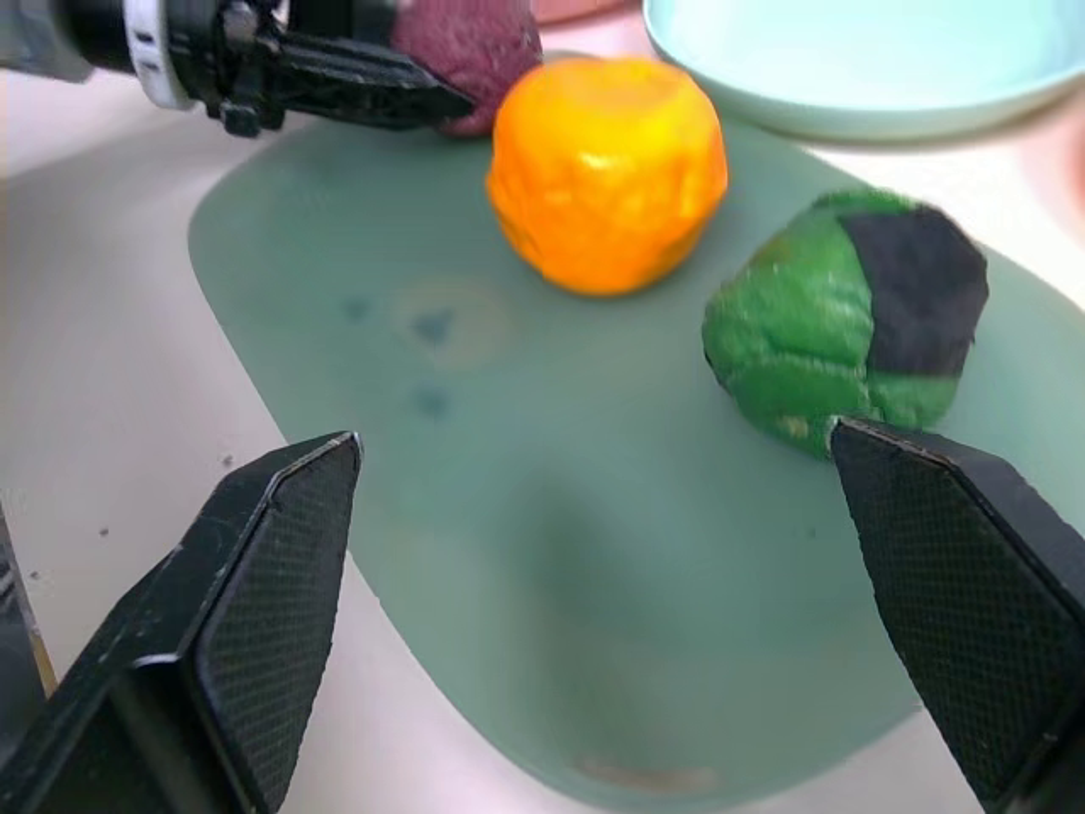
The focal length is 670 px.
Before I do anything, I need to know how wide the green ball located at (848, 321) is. approx. 6.3 cm
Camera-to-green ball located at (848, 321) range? approx. 14.2 cm
